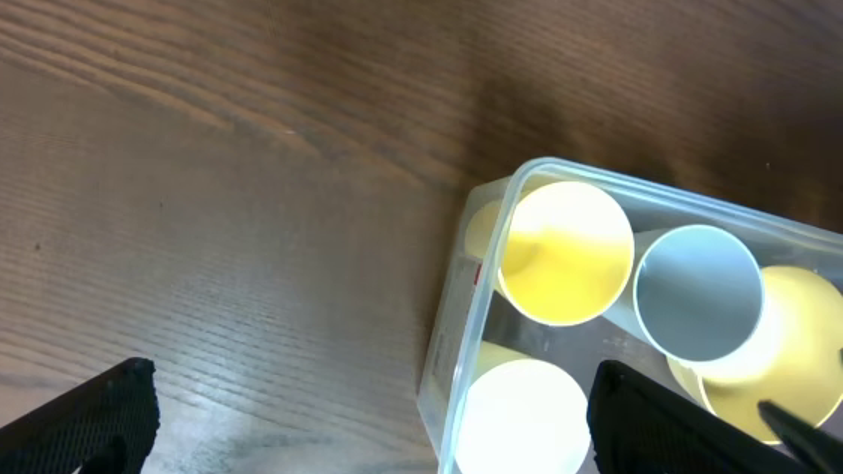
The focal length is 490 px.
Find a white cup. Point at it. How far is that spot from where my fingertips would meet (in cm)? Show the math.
Where the fingertips would meet: at (362, 386), depth ≈ 9.5 cm
White cup: at (690, 302), depth ≈ 29.6 cm
Forward = object depth − fingertip depth = 29.6 − 9.5 = 20.1 cm
Right of the fingertips ≈ 19.9 cm
Down from the fingertips ≈ 2.0 cm
Straight-line distance = √(forward² + right² + down²) = √(20.1² + 19.9² + 2.0²) = 28.4 cm
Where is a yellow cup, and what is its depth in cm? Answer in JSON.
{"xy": [567, 257], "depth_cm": 30.5}
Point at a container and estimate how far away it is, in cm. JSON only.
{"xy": [477, 317], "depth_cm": 24.1}
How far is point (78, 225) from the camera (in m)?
0.305
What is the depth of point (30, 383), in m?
0.303
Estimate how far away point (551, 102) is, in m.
0.346
